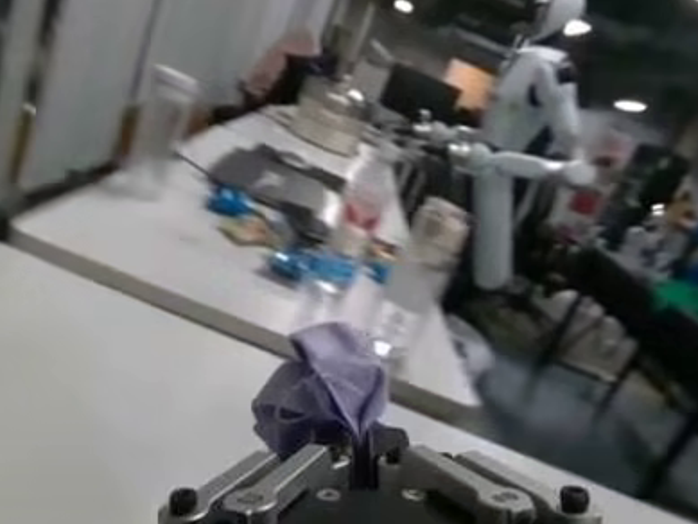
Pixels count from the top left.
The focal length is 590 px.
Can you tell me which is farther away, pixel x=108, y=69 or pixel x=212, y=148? Pixel x=108, y=69, I'd say.
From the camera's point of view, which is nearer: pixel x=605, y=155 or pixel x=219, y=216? Pretty sure it's pixel x=219, y=216.
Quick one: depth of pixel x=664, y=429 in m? Somewhere near 3.35 m.
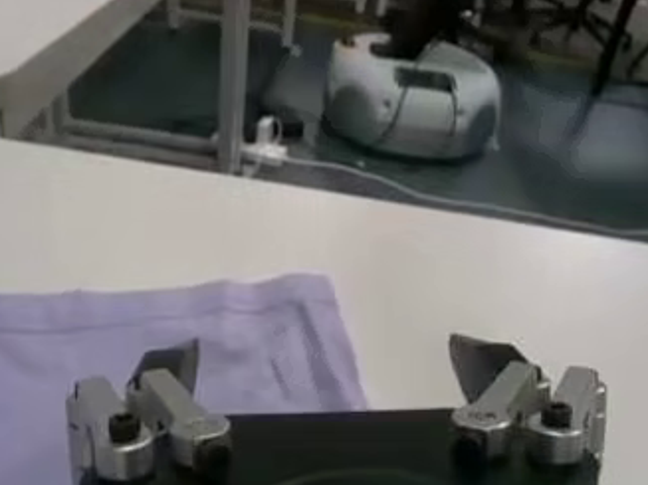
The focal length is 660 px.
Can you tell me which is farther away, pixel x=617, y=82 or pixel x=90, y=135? Pixel x=617, y=82, I'd say.
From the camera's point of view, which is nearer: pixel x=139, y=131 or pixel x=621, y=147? Pretty sure it's pixel x=139, y=131.
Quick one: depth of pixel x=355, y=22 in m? Somewhere near 3.27 m.
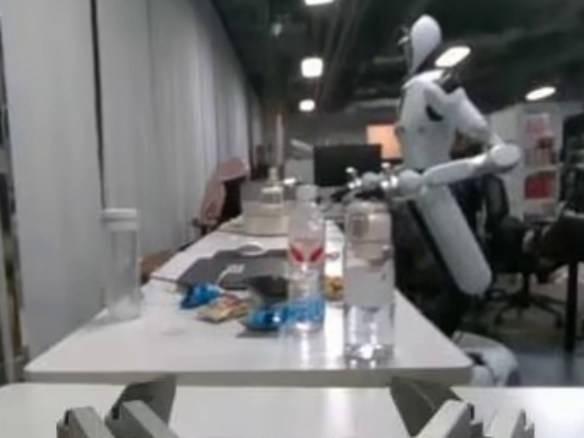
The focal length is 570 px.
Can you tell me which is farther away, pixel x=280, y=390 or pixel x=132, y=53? Pixel x=132, y=53, I'd say.
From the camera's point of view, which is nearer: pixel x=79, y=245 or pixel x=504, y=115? Pretty sure it's pixel x=79, y=245.
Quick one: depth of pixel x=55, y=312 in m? Somewhere near 2.47 m.
